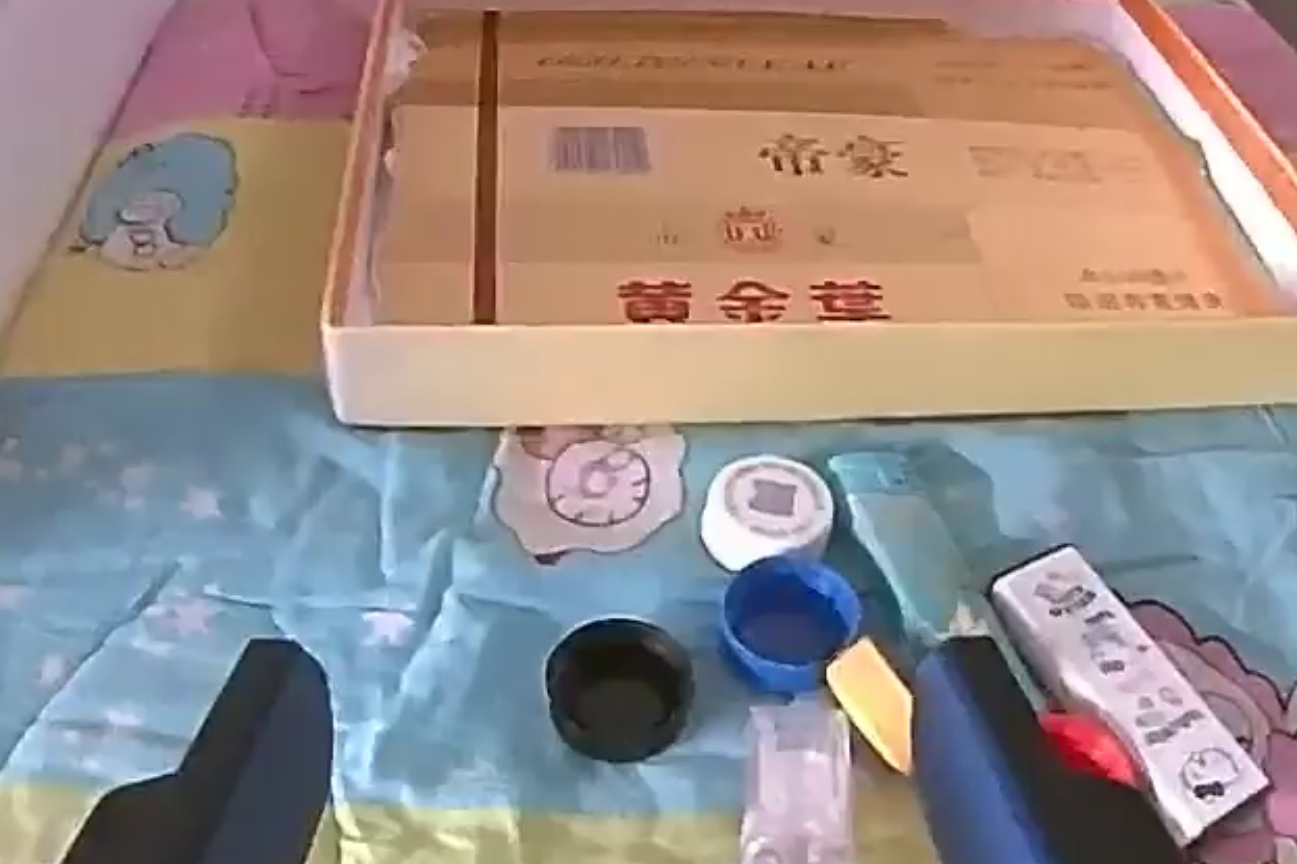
In the real world, how wide is the black cap at column 623, row 677, in centimetres? Leave out the unit. Answer: 3.0
the depth at the white cap at column 763, row 509, in centimetres? Leave out the unit. Answer: 29.2
